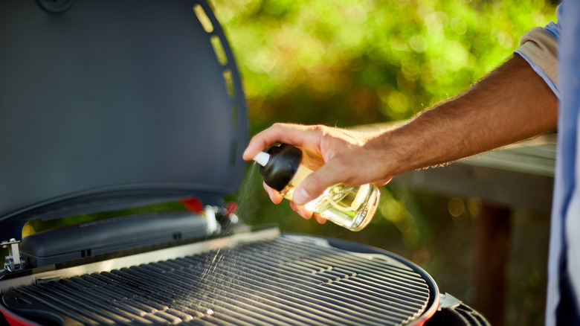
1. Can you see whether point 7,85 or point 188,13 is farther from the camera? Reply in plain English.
Point 188,13 is the farther one.
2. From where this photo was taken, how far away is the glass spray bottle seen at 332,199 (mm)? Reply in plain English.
Close to 1010 mm.
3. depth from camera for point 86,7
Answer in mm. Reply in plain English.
Around 1059 mm.
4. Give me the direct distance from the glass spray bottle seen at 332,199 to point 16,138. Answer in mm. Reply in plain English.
Somewhere around 415 mm.
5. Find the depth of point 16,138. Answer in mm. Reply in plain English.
Close to 1004 mm.
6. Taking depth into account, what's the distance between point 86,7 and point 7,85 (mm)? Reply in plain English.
I'd say 155 mm.
